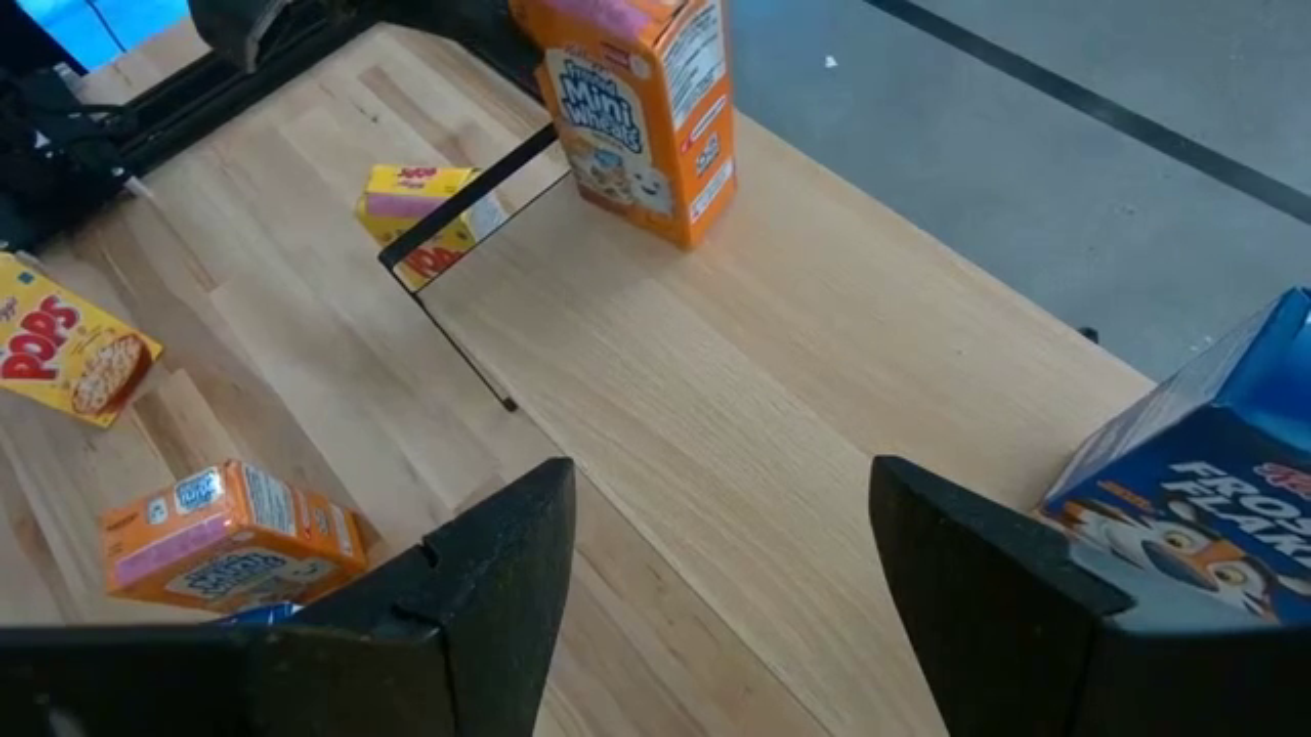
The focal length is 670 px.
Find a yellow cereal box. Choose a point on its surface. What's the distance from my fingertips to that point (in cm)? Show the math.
Where the fingertips would meet: at (732, 482), depth ≈ 10.9 cm
Yellow cereal box: at (74, 357), depth ≈ 46.3 cm
Forward = object depth - fingertip depth = 46.3 - 10.9 = 35.4 cm
Right of the fingertips ≈ -42.9 cm
Down from the fingertips ≈ -2.7 cm
Total distance = √(forward² + right² + down²) = √(35.4² + (-42.9)² + (-2.7)²) = 55.7 cm
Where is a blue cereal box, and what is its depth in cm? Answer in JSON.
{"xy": [1180, 490], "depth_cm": 17.9}
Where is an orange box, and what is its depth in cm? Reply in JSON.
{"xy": [636, 68], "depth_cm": 22.8}
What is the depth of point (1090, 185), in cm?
152.7
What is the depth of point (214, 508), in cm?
32.3
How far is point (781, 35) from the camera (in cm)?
186.7
